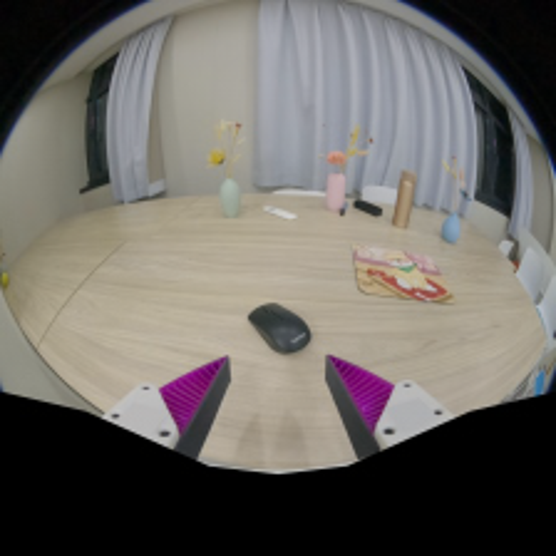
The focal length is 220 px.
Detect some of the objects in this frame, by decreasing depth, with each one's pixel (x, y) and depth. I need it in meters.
white chair: [378, 194]; 1.218 m
pink vase: [336, 182]; 0.711 m
light green vase: [229, 194]; 0.658 m
pink flower: [338, 157]; 0.629 m
brown cylinder: [405, 194]; 0.622 m
blue vase: [450, 224]; 0.592 m
yellow flower: [217, 157]; 0.592 m
colorful paper placemat: [381, 271]; 0.466 m
black computer mouse: [279, 326]; 0.306 m

